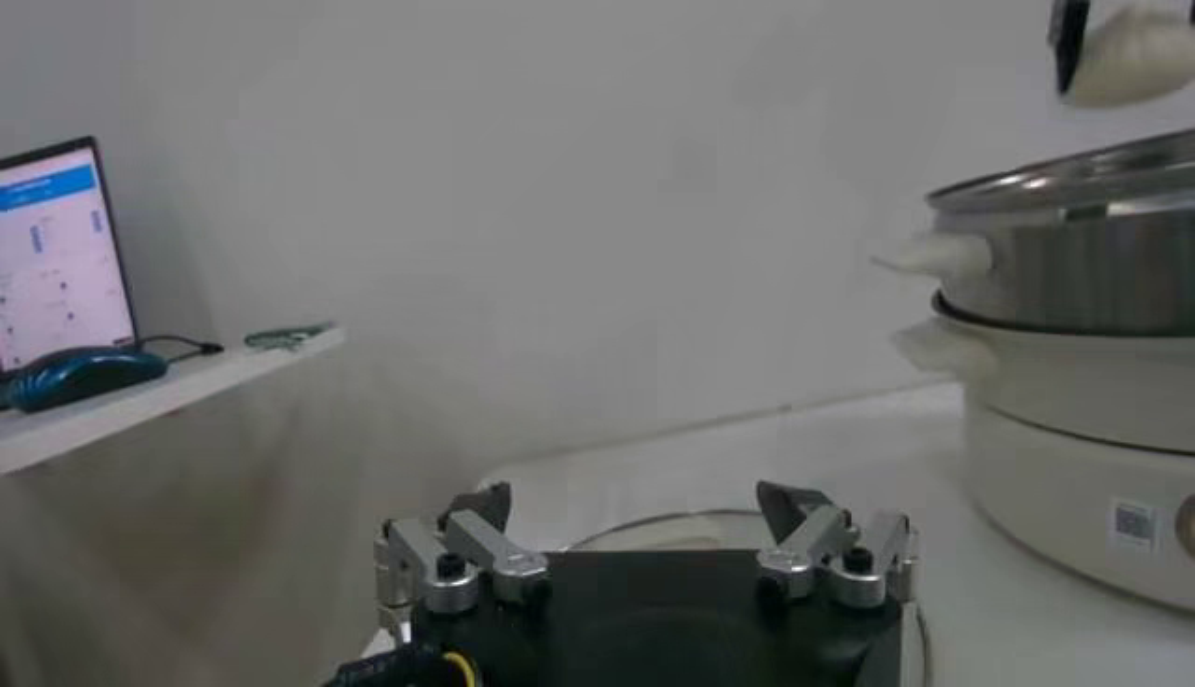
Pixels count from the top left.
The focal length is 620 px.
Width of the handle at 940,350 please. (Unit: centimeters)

I'd estimate 2.7 cm.

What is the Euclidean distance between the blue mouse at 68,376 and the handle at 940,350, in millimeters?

Roughly 614 mm in a straight line.

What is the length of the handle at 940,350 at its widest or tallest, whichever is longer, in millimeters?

Looks like 64 mm.

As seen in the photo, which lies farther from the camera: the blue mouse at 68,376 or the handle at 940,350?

That's the blue mouse.

